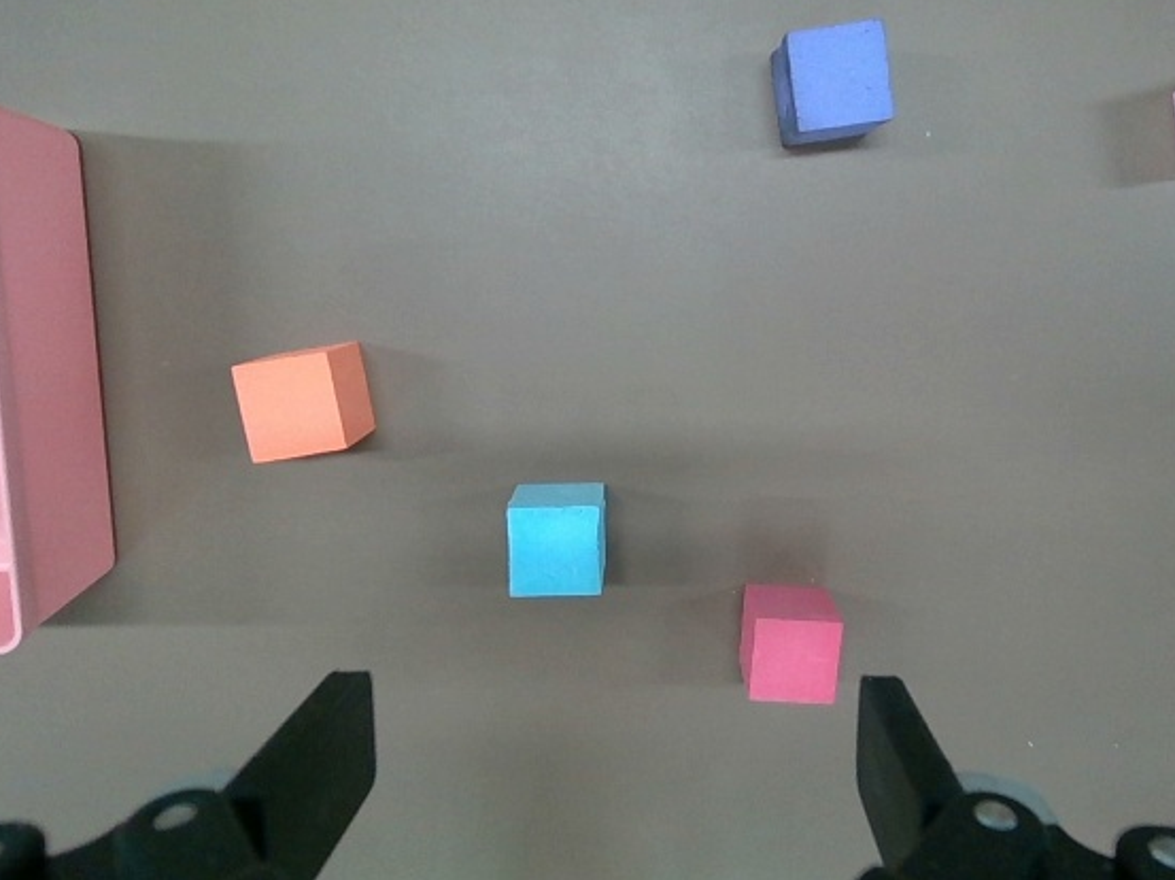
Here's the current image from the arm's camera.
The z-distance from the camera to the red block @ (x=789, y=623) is 54.1 cm.
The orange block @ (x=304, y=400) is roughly 7.6 cm across.
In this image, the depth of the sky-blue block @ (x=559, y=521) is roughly 52.2 cm.
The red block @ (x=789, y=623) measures 6.4 cm across.
